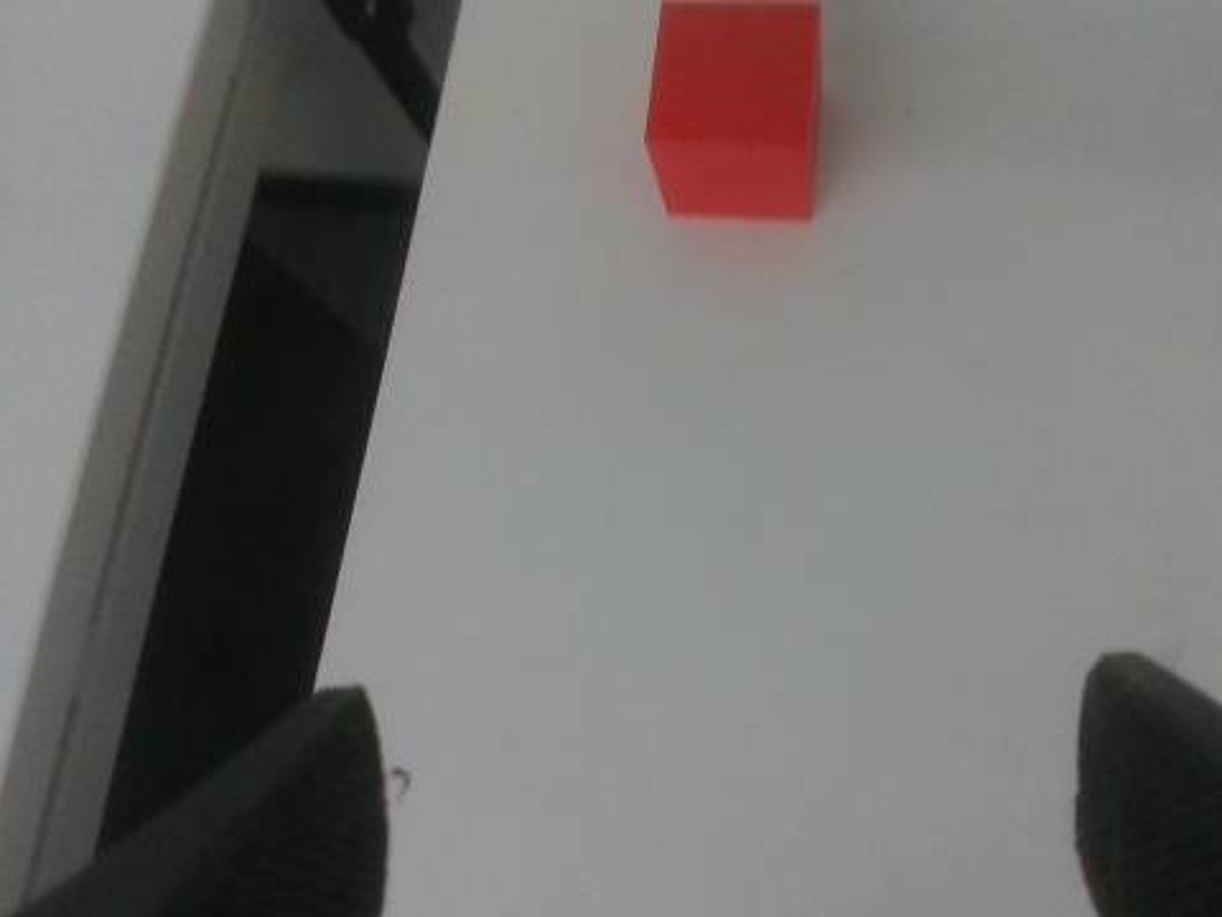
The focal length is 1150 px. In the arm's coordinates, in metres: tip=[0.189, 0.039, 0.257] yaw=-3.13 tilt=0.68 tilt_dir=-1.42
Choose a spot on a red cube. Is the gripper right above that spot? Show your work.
Red cube: pixel (737, 108)
Going straight down, the gripper lands at: (826, 777)
Gap right in the image ≈ -0.011 m
Gap up in the image ≈ 0.191 m
Image right, in the arm's axes = (cos(yaw), sin(yaw)) = (cos(-3.13), sin(-3.13)) = (-1.000, -0.012)
Image up, in the arm's axes = (-sin(yaw), cos(yaw)) = (0.012, -1.000)
Move = gap right * image right + gap up * image up = -0.011 * (-1.000, -0.012) + 0.191 * (0.012, -1.000) = (0.013, -0.191) m
Target = tip + move = (0.189, 0.039) + (0.013, -0.191) = (0.202, -0.152) m
Length of the move = sqrt(0.013^2 + (-0.191)^2) = 0.191 m
Lined up (within 0.02 m)? 0.191 >= 0.02, so no
